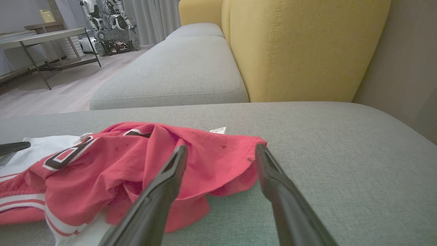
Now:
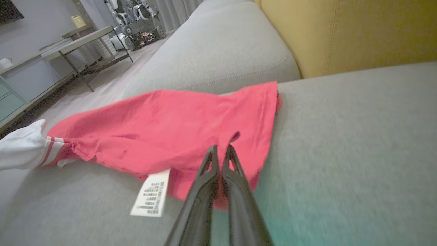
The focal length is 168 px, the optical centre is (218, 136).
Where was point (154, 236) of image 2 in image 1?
hidden
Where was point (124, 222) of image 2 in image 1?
hidden
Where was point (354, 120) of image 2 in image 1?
[264, 127]
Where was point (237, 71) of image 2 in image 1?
[201, 90]
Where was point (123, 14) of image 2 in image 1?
[98, 19]
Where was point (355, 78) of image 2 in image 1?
[275, 105]
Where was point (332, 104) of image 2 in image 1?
[255, 118]
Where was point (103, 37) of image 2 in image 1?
[71, 37]
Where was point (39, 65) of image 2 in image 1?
out of view
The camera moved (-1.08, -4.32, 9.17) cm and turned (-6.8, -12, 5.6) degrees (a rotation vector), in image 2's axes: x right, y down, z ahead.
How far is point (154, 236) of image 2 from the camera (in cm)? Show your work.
In image 1: hidden, so can't triangulate
Estimated depth ≈ 14.4 cm
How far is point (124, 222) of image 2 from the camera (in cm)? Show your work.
In image 1: hidden, so can't triangulate
Estimated depth ≈ 16.1 cm
